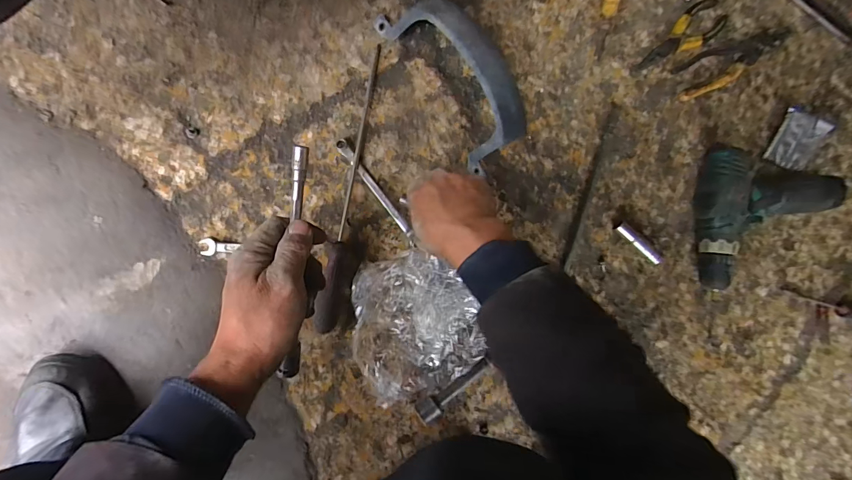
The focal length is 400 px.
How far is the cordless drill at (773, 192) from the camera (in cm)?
55.8
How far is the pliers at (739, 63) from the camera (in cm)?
56.3
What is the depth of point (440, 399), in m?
0.484
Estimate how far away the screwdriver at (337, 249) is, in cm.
47.3
